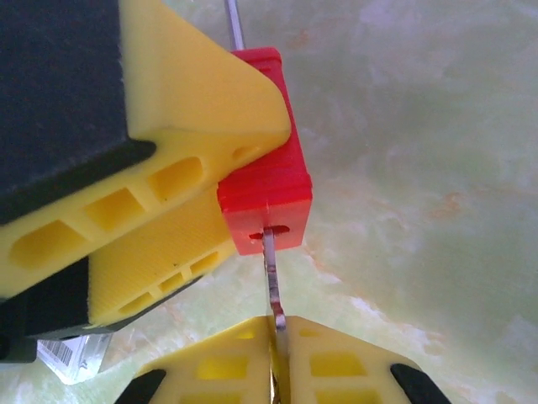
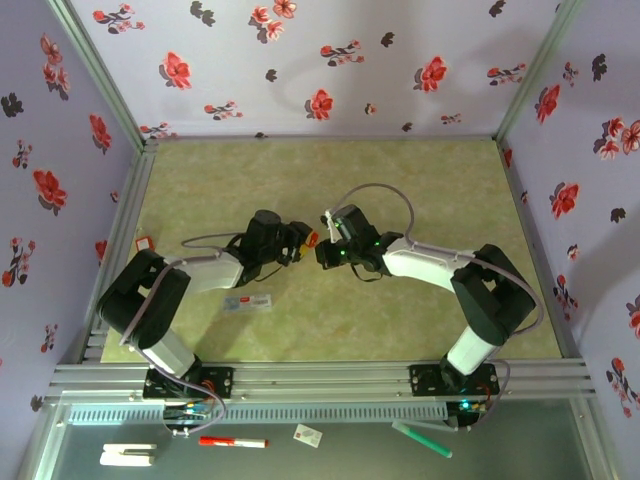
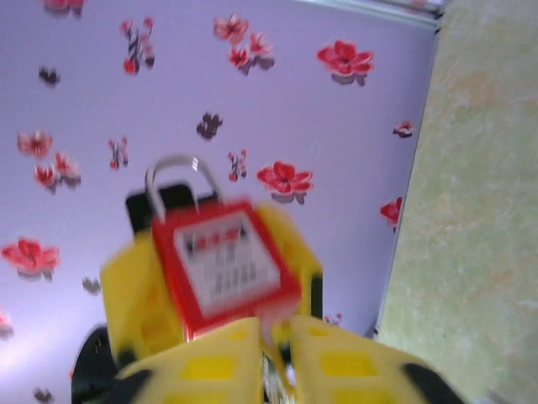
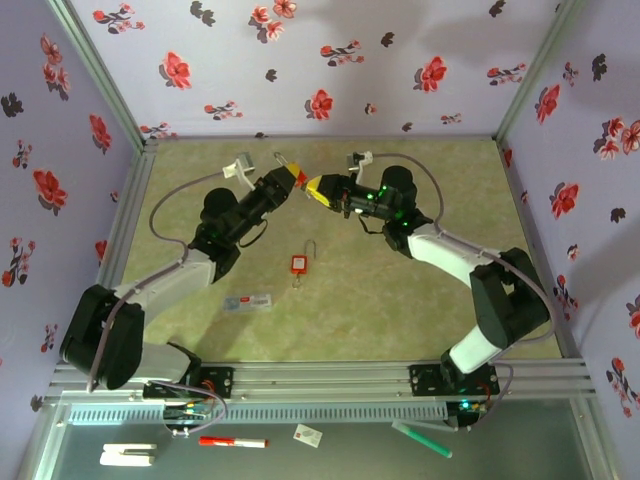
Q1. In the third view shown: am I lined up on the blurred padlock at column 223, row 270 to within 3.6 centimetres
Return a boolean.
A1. True

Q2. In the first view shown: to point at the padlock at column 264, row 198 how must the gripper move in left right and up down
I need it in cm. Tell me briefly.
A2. Adjust 0.3 centimetres left and 4.4 centimetres up.

